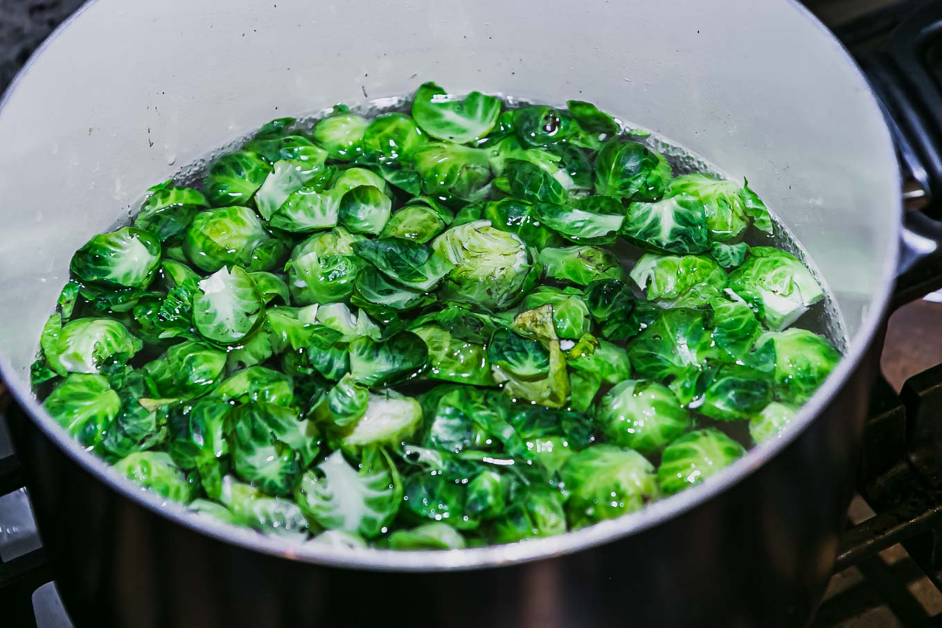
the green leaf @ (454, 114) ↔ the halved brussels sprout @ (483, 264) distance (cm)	9.1
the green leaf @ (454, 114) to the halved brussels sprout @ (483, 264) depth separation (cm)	6.9
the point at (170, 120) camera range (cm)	49.6
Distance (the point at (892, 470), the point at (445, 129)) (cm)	20.2
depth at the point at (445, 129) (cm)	51.4
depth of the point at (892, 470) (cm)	43.2
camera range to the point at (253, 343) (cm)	43.8
